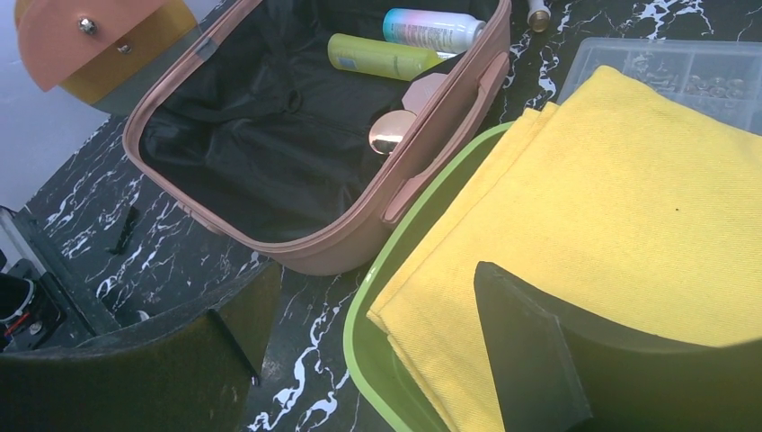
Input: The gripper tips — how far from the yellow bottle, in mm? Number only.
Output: 425
